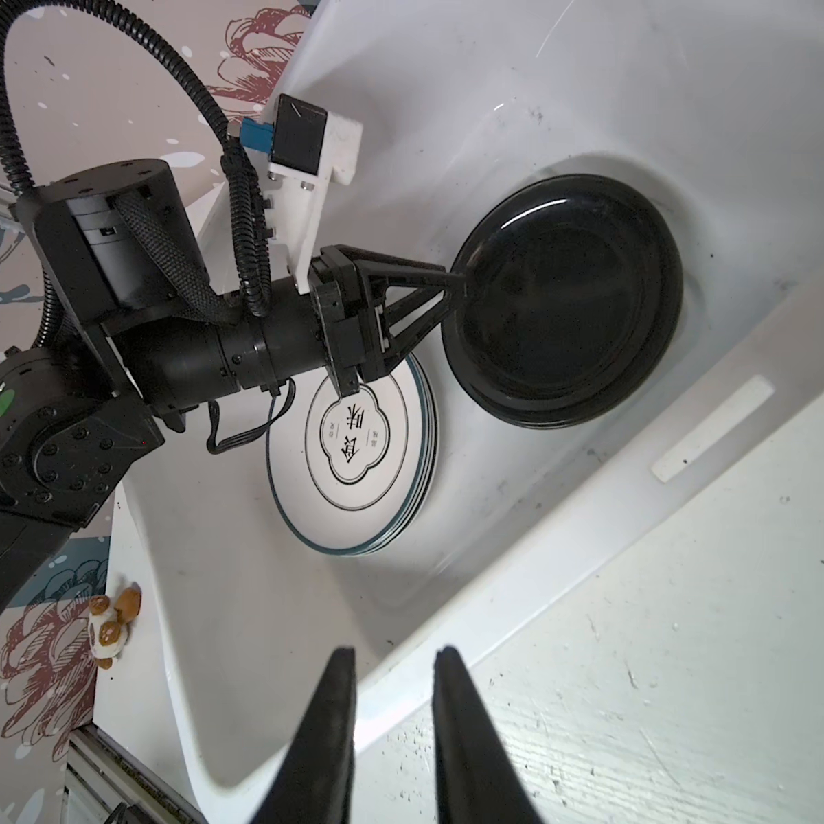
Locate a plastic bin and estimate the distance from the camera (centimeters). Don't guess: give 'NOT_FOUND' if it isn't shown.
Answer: (735, 107), 26.7 cm
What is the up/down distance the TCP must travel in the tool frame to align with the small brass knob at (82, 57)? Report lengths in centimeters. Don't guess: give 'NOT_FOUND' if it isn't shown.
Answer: NOT_FOUND
